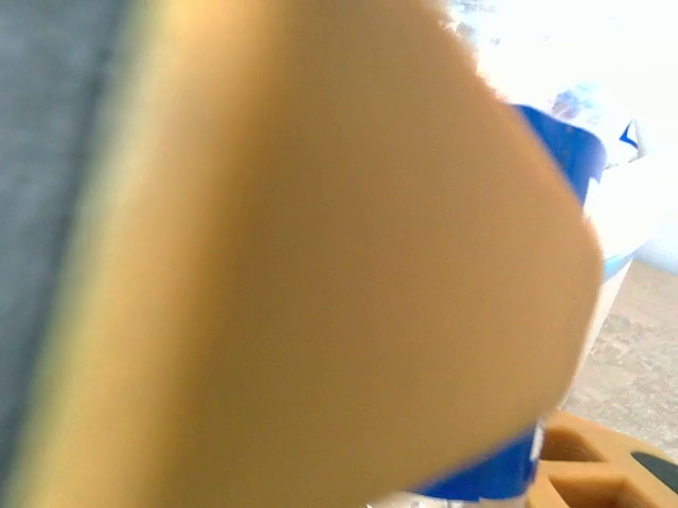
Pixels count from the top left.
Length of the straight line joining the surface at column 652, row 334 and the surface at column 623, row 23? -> 36.5 centimeters.
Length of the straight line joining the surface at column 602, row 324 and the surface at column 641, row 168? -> 35.0 centimeters.
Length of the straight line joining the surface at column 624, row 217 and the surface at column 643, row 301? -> 38.0 centimeters.
